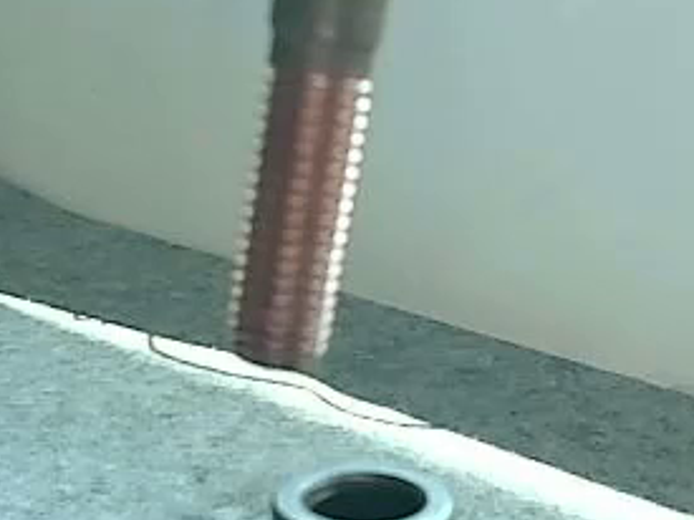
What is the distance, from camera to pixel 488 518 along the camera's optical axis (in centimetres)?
40.6

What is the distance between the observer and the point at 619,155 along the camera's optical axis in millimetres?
499

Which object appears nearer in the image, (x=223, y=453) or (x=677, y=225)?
(x=223, y=453)

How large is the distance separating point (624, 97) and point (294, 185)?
41.2 centimetres

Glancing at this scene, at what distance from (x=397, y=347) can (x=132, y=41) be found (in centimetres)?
25.4

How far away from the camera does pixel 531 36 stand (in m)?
0.511

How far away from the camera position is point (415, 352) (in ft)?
1.778

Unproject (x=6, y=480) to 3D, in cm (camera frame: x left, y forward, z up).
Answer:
(12.6, 42.8, -8.2)

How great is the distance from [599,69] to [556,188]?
0.058 meters

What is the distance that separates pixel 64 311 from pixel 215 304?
0.075 metres

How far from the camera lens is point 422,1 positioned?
0.542m

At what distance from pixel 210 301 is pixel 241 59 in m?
0.132

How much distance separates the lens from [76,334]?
55.6 centimetres

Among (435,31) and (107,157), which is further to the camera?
(107,157)

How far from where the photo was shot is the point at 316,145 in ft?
0.334

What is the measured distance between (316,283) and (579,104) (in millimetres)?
419

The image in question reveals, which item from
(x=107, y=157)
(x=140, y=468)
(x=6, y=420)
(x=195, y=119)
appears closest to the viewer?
(x=140, y=468)

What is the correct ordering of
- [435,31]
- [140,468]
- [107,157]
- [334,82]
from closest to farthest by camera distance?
1. [334,82]
2. [140,468]
3. [435,31]
4. [107,157]

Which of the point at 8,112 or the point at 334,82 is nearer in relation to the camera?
the point at 334,82

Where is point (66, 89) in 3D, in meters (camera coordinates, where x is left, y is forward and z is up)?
(0.170, 0.719, 0.103)

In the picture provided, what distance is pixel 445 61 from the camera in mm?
543

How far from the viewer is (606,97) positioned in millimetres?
496

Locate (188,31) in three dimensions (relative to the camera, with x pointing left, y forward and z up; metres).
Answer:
(0.086, 0.642, 0.124)
